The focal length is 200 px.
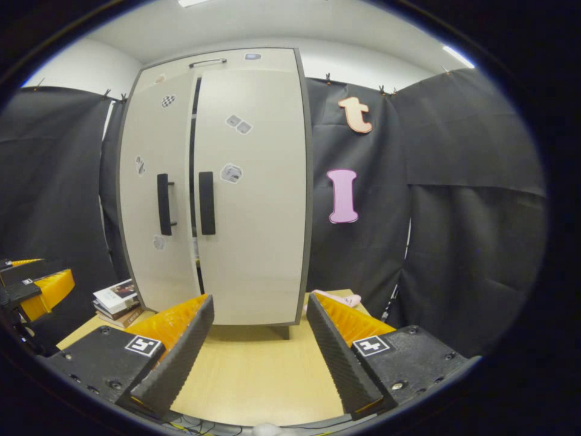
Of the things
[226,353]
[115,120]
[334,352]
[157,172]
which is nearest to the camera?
[334,352]

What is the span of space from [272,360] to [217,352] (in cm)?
17.3

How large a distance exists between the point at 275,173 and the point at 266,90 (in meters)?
0.233

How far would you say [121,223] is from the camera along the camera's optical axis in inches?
14.83

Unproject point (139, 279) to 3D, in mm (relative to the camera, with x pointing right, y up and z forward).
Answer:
(-429, -205, 410)

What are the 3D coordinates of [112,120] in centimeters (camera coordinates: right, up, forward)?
(-104.6, 71.9, 64.9)

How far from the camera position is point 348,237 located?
1.039 m

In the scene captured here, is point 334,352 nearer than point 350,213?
Yes

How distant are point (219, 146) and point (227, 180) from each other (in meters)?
0.084

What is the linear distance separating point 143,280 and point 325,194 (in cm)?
89.3

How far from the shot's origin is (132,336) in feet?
0.168

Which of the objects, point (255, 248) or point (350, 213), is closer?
point (255, 248)

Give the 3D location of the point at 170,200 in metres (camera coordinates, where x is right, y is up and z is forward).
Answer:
(-0.251, 0.045, 0.355)

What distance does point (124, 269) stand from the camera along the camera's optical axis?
817 mm

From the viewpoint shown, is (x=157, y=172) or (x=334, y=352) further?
(x=157, y=172)

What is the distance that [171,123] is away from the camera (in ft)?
1.071

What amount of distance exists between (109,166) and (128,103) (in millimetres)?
687

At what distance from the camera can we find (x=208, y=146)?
35.1 centimetres

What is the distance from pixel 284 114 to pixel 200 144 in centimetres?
20.1

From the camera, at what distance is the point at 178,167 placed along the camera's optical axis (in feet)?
1.127

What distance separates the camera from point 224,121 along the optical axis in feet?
1.145

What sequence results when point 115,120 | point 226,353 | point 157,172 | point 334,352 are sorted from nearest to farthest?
point 334,352 → point 157,172 → point 226,353 → point 115,120

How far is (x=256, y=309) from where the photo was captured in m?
0.455
